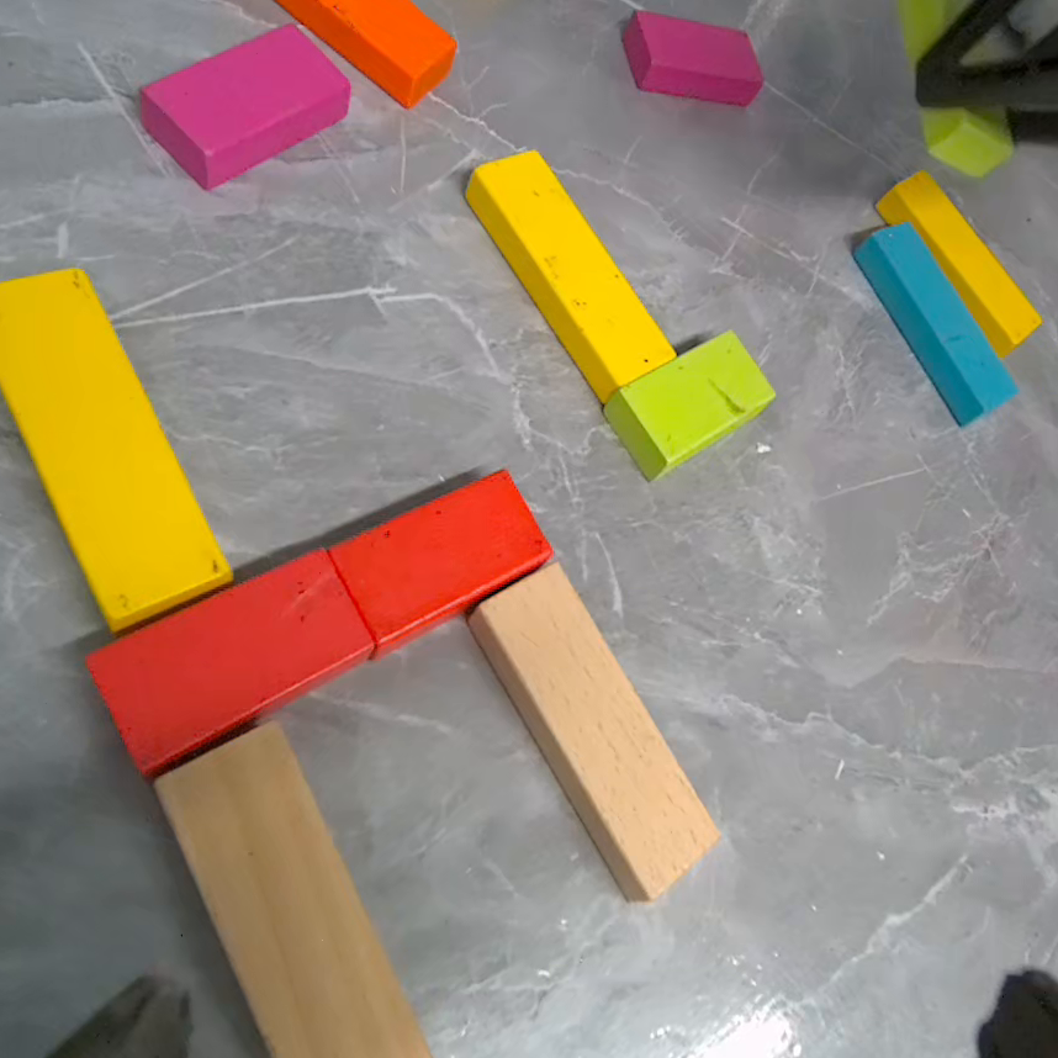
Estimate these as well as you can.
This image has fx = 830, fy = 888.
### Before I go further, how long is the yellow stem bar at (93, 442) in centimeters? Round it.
9 centimeters

